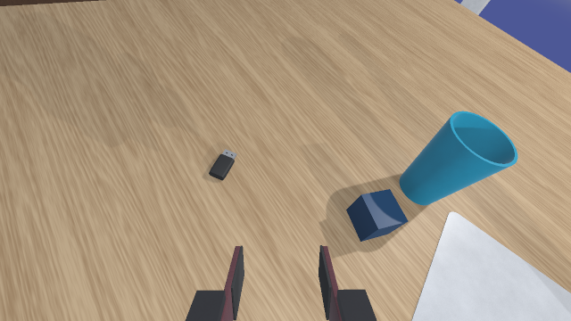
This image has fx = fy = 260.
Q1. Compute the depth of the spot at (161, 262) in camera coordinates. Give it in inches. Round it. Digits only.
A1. 8

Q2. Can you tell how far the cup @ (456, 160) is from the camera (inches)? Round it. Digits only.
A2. 10

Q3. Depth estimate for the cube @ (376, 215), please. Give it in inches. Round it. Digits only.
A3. 10

